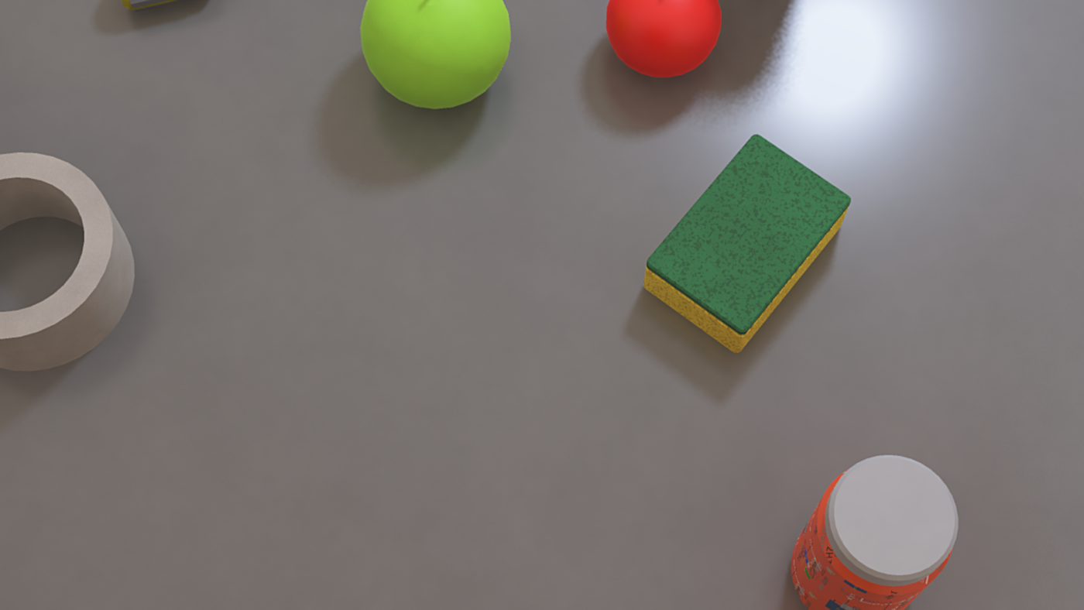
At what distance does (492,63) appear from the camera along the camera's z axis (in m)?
0.880

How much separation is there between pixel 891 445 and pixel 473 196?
0.262m

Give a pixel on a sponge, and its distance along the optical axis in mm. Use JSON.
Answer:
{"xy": [746, 242], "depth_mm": 854}

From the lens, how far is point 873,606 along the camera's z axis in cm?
75.1

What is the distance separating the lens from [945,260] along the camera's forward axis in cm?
88.7

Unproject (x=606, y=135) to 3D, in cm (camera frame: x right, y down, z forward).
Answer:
(3.6, -9.5, 91.6)

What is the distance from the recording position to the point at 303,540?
829 mm

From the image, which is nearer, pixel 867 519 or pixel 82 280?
pixel 867 519

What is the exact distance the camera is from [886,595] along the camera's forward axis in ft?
2.389

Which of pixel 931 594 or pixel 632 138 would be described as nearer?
pixel 931 594

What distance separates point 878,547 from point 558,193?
28.8 cm

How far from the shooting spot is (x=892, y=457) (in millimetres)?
730

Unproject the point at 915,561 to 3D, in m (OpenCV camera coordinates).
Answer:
(0.163, 0.112, 0.712)

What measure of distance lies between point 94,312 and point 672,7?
1.133ft

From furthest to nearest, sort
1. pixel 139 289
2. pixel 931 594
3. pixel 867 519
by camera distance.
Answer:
pixel 139 289
pixel 931 594
pixel 867 519

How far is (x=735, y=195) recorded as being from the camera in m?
0.865

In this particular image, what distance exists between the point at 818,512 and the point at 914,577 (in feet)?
0.173

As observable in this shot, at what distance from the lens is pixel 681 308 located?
86.6 centimetres
